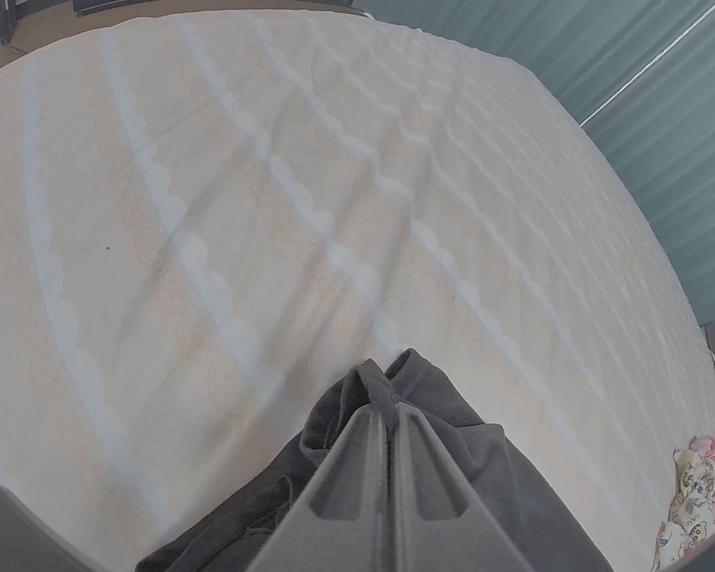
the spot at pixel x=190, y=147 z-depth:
16.4 centimeters.
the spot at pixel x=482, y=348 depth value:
19.2 centimeters.
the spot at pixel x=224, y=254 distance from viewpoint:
15.0 centimeters.
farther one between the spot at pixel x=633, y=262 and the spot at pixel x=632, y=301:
The spot at pixel x=633, y=262.
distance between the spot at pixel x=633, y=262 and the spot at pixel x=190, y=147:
73.8 centimeters.
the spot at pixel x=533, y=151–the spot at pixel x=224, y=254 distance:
48.5 centimeters.
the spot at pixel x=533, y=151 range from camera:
38.8 centimeters.
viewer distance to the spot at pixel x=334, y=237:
17.8 centimeters.
